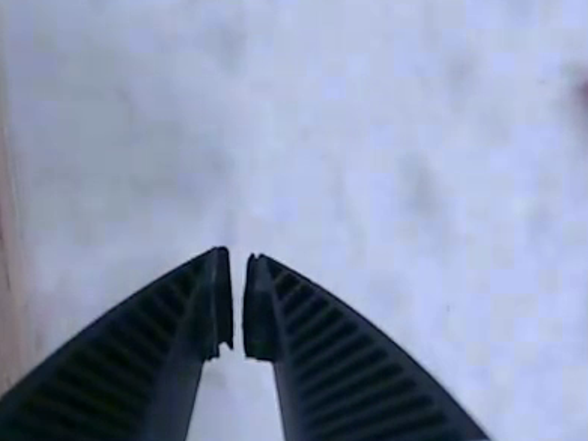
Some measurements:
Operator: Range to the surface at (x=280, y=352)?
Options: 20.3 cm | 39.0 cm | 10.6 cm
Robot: 10.6 cm
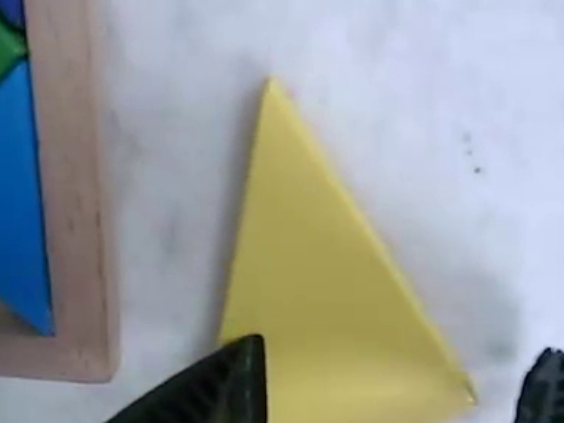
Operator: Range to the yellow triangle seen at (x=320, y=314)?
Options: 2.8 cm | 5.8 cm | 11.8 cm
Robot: 11.8 cm
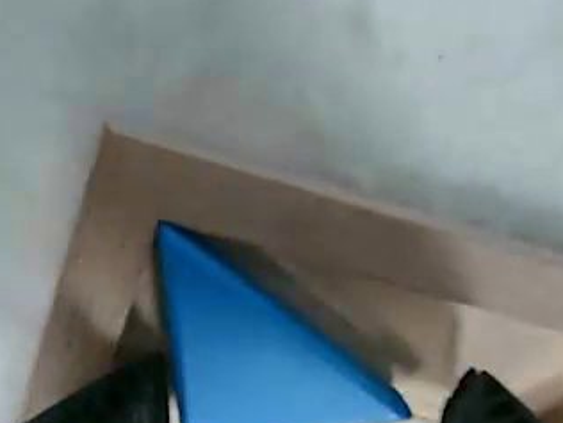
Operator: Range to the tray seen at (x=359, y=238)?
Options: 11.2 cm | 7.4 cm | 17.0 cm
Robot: 11.2 cm
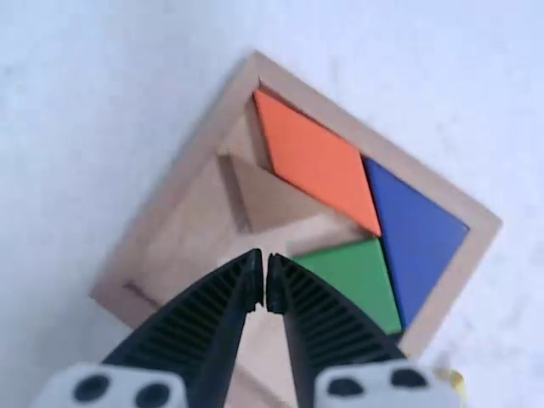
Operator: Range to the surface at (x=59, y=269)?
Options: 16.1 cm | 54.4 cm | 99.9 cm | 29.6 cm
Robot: 16.1 cm
